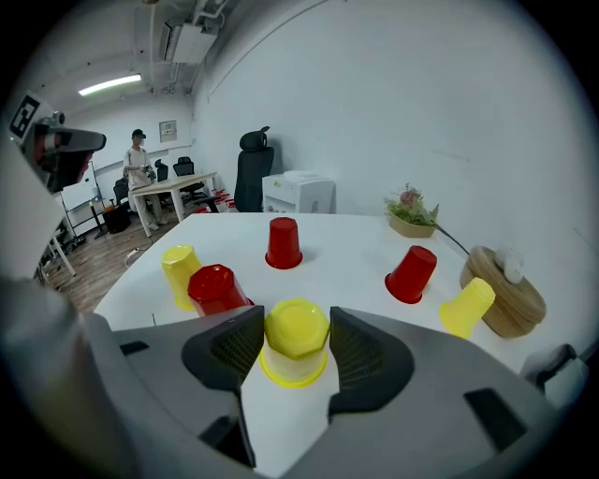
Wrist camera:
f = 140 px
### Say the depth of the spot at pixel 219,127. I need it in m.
Depth: 1.640m.

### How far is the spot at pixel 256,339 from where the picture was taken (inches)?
I'd estimate 3.2in.

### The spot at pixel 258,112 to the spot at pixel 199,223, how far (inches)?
Somewhere around 47.9in.

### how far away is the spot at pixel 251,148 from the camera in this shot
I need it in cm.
It's 96.2cm away.

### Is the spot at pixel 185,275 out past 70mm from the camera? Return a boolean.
true

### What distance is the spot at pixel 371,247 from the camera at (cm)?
33.4cm from the camera.

